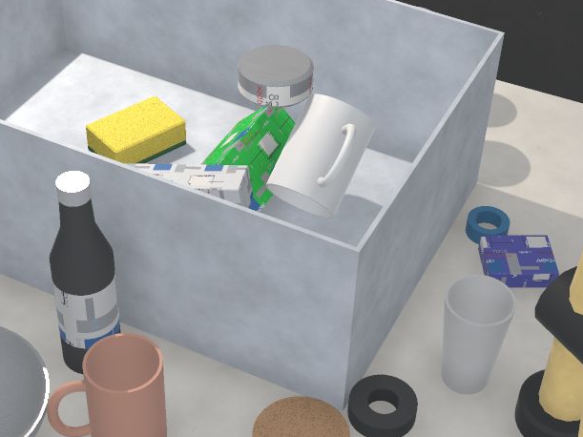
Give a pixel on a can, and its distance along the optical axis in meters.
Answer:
[275,75], 1.297 meters

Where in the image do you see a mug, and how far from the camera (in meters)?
(121, 412), 1.061 meters

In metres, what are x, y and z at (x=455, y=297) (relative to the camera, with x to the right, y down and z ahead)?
(0.164, 0.079, 1.169)

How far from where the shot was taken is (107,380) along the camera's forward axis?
112.5 centimetres

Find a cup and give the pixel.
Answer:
[470,339]

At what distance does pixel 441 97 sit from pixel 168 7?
1.217 ft

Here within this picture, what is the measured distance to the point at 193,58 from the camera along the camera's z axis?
152.9 centimetres

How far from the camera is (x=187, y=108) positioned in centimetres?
153.2

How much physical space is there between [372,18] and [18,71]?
1.577 feet

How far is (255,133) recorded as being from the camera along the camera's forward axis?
134.6 cm

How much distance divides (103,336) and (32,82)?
513 mm

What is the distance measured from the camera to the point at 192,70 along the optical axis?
1.542 metres

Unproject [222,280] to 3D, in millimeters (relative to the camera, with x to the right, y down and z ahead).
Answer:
(-66, 60, 1137)

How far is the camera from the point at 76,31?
1.596 metres

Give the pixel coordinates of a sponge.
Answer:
(137, 133)

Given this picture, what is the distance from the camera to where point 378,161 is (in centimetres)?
146.6

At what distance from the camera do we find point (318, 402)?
117.8cm

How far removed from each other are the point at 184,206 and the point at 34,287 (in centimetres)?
27.6
